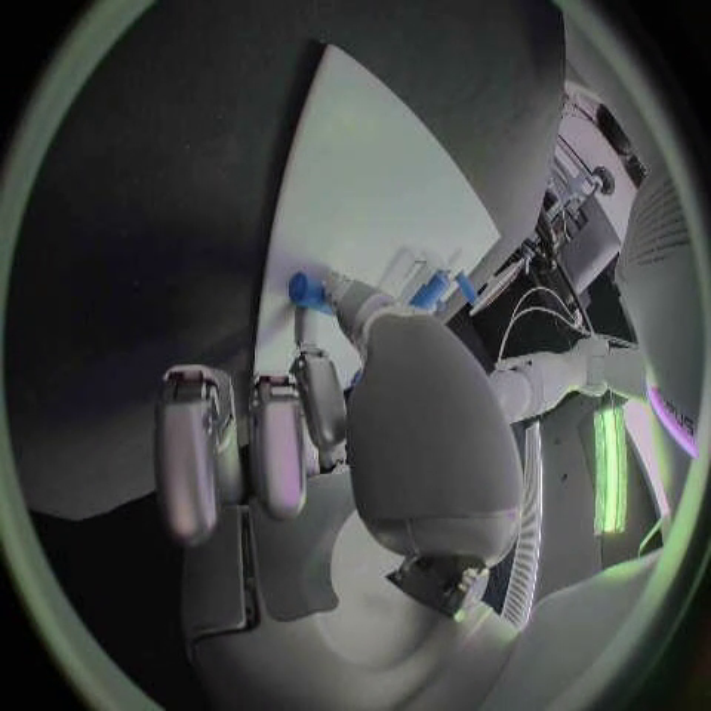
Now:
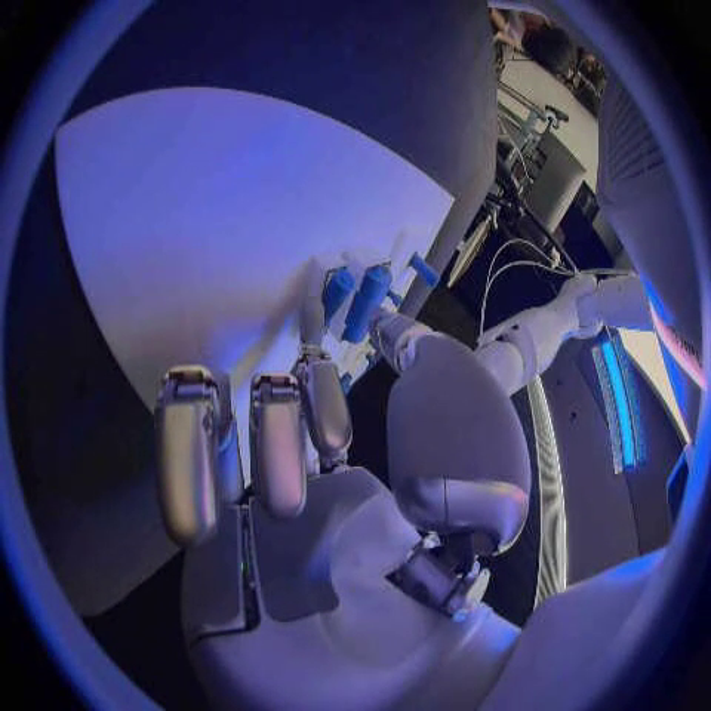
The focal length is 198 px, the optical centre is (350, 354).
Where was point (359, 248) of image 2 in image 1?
[432, 250]
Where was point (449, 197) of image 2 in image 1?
[496, 233]
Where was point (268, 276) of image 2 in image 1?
[380, 244]
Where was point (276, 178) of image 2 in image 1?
[413, 181]
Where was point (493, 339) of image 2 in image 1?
[509, 368]
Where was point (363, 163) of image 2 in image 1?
[456, 191]
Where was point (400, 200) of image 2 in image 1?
[466, 224]
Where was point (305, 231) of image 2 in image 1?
[411, 223]
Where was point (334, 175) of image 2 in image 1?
[439, 193]
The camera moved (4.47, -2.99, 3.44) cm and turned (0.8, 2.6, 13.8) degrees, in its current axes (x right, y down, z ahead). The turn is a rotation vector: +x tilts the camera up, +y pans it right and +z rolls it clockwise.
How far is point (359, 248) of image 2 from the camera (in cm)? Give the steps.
Same point in image 1: (432, 250)
Lens distortion: too large to triangulate
Estimated depth ≈ 15.0 cm
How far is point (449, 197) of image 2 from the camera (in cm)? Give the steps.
Same point in image 1: (496, 233)
Lens distortion: too large to triangulate
Estimated depth ≈ 24.0 cm
